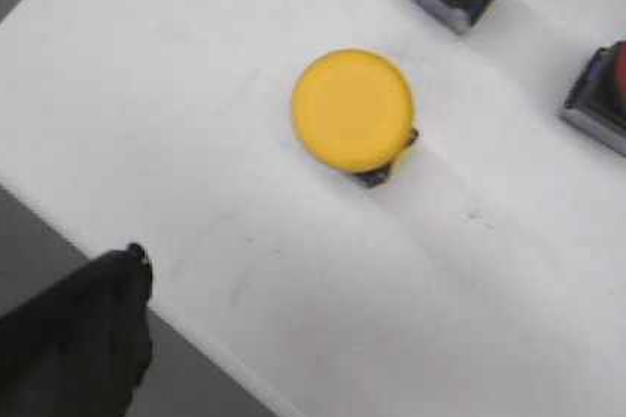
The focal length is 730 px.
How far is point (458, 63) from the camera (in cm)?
30.1
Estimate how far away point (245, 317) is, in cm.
28.3
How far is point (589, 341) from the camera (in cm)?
28.4
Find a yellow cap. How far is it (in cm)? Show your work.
Position in the image: (351, 104)
Opposite edges: (353, 49), (353, 172)
Size in pixels = 172 - 49 = 123 px
Physical size: about 3.8 cm
Depth = focal length * physical size / size in pixels = 730 * 3.8 / 123 = 22.6 cm
